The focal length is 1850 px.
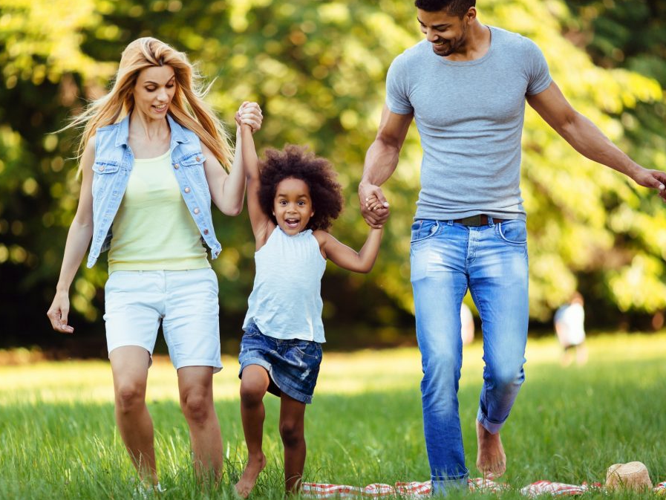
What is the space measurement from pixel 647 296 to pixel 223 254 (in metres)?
10.5

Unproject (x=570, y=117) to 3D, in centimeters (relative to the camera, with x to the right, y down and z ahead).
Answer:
(122, -68, 954)

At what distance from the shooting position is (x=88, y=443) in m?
10.7

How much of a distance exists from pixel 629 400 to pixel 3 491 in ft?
26.4

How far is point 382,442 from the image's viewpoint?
1260 centimetres

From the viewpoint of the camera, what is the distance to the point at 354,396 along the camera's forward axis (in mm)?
18018

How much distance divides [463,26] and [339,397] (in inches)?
365

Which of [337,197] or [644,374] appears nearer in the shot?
[337,197]

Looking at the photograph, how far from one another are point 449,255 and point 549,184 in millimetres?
25595

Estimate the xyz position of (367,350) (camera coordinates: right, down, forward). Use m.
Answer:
(0.83, 2.44, 44.98)

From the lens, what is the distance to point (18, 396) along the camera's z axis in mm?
15577

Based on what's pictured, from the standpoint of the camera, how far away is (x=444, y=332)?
883 centimetres

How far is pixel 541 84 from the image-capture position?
9221mm

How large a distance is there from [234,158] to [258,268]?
63 centimetres

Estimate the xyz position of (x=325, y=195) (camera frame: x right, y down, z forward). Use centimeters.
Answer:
(-4, -27, 920)

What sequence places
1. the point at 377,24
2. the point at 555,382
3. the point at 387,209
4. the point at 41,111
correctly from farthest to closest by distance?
the point at 41,111 → the point at 377,24 → the point at 555,382 → the point at 387,209

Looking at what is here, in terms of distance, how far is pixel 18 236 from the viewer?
37.4 m

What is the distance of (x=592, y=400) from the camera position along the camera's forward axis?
15.5m

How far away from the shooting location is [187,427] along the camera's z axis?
13.1 meters

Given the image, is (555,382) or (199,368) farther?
(555,382)

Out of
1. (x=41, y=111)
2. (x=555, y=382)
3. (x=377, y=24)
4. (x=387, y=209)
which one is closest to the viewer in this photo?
(x=387, y=209)

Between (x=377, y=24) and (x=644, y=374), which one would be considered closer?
(x=644, y=374)

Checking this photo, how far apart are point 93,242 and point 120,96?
0.86m
